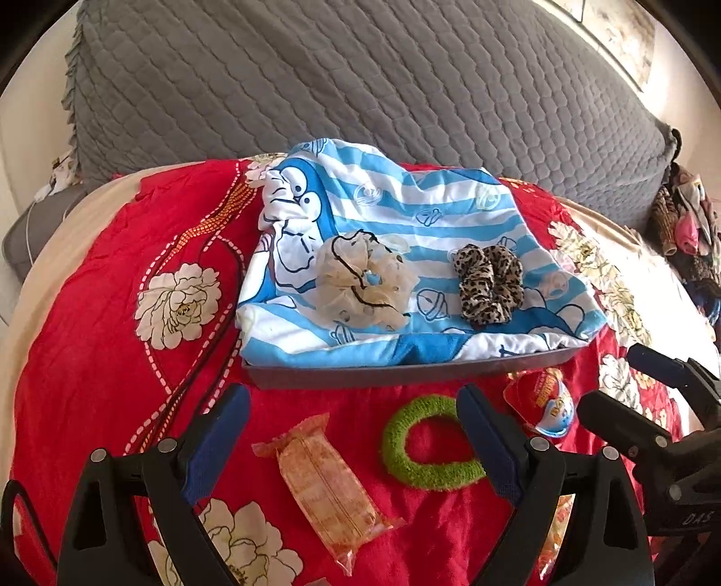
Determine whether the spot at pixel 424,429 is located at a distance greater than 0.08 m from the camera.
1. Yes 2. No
1
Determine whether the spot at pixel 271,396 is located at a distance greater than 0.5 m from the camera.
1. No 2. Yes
1
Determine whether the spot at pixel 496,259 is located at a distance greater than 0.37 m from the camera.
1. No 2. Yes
1
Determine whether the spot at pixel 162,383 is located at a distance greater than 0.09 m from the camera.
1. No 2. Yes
2
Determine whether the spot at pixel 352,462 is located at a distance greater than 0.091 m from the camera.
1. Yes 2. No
1
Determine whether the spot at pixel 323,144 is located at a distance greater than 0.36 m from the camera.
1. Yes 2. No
2
